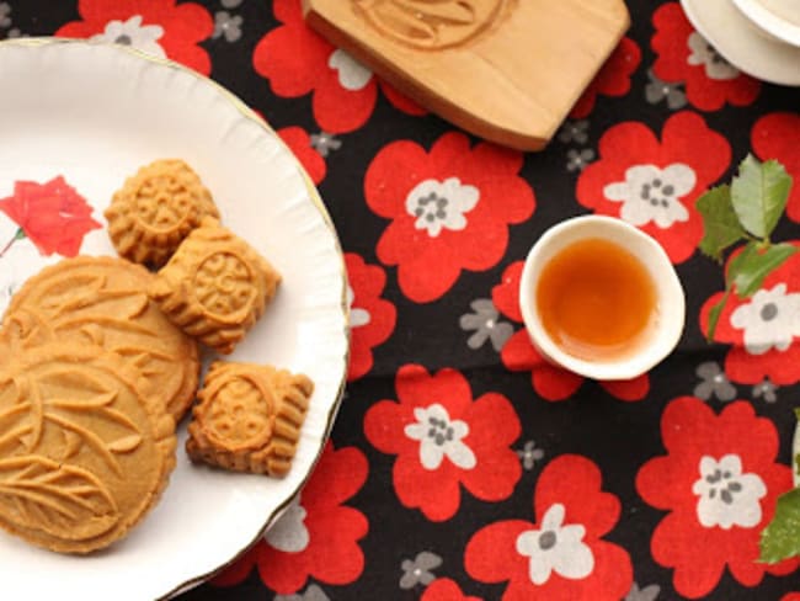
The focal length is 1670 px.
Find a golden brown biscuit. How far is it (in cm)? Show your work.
Location: (214, 286)
Edge pixels: (211, 218), (219, 351)
Apparent size = √((219 − 211)² + (351 − 218)²) = 133 px
Physical size ≈ 4.4 cm
Depth = focal length × physical size / apparent size = 1670 × 4.4 / 133 = 55.2 cm
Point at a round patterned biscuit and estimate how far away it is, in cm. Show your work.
Location: (108, 323)
Edge pixels: (27, 281), (197, 370)
Apparent size = √((197 − 27)² + (370 − 281)²) = 192 px
Physical size ≈ 6.3 cm
Depth = focal length × physical size / apparent size = 1670 × 6.3 / 192 = 54.8 cm
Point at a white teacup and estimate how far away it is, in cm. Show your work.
Location: (649, 262)
Edge pixels: (542, 235), (668, 354)
Apparent size = √((668 − 542)² + (354 − 235)²) = 173 px
Physical size ≈ 6.0 cm
Depth = focal length × physical size / apparent size = 1670 × 6.0 / 173 = 57.9 cm
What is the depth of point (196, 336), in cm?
56.4
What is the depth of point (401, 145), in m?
0.608
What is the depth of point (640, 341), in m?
0.586
